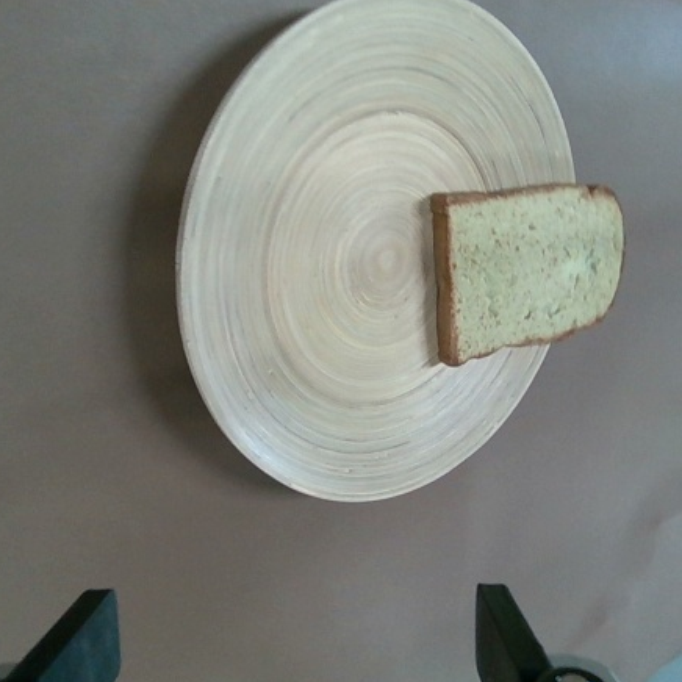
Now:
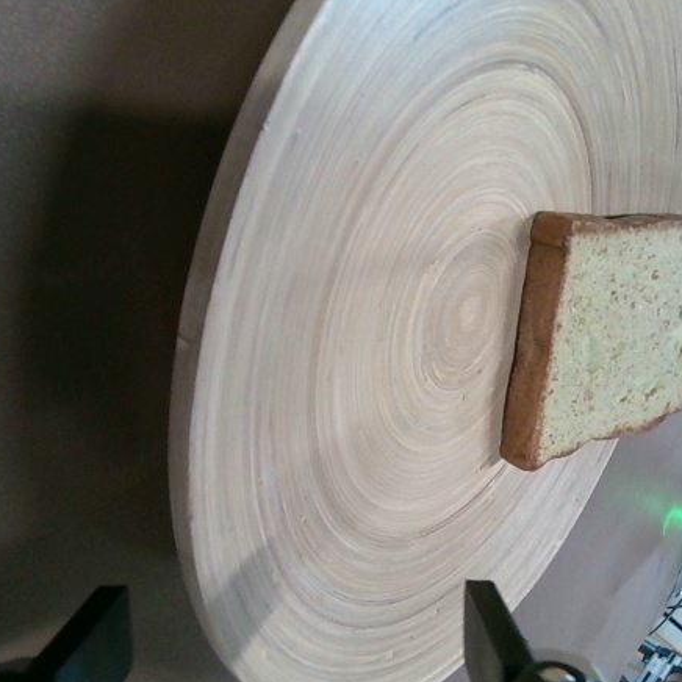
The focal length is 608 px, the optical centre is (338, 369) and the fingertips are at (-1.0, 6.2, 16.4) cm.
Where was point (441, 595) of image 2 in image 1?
[392, 446]
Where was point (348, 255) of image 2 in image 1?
[277, 229]
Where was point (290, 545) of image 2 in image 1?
[260, 382]
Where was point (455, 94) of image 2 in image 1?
[336, 136]
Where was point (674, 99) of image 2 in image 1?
[528, 107]
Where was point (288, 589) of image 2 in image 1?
[261, 405]
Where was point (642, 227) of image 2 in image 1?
[508, 195]
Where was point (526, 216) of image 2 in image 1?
[422, 197]
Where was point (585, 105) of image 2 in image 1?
[452, 123]
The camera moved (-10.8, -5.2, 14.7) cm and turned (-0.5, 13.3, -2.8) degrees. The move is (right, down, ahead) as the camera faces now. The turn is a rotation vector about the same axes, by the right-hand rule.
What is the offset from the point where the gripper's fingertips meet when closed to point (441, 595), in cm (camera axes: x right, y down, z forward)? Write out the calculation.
Same point in image 1: (392, 446)
Lens distortion: small
Without the rotation = (392, 446) rotated by (0.5, -13.3, 2.8) degrees = (246, 440)
Disparity in x = 246 - 441 = -195 px
Pixels from centre = 246 - 338 = -92 px
Depth = (focal length · move right - pixels from centre · move ahead) / disparity = (608 · (-10.8) - (-92) · 14.7) / (-195) = (-6566.4 - (-1352.4)) / (-195) = -5214 / (-195) = 26.7 cm
Right of the camera = (x - centre x) · depth / focal length = (441 - 338) · 26.7 / 608 = 4.5 cm
Down from the camera = (y - centre y) · depth / focal length = (595 - 369) · 26.7 / 608 = 9.9 cm
From the fingertips = (right, down, depth) - fingertips = (4.5, 9.9, 26.7) - (-1.0, 6.2, 16.4) = (5.5, 3.7, 10.3) cm
Would the fingertips close on that exact spot? no
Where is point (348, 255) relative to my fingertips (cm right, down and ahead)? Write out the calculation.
Same point in image 1: (277, 229)
Lens distortion: small
Without the rotation = (277, 229) rotated by (0.5, -13.3, 2.8) degrees = (136, 210)
Disparity in x = 136 - 348 = -212 px
Pixels from centre = 136 - 338 = -202 px
Depth = (focal length · move right - pixels from centre · move ahead) / disparity = (608 · (-10.8) - (-202) · 14.7) / (-212) = (-6566.4 - (-2969.4)) / (-212) = -3597 / (-212) = 17.0 cm
Right of the camera = (x - centre x) · depth / focal length = (348 - 338) · 17.0 / 608 = 0.3 cm
Down from the camera = (y - centre y) · depth / focal length = (255 - 369) · 17.0 / 608 = -3.2 cm
From the fingertips = (right, down, depth) - fingertips = (0.3, -3.2, 17.0) - (-1.0, 6.2, 16.4) = (1.3, -9.4, 0.6) cm
Would the fingertips close on that exact spot? no
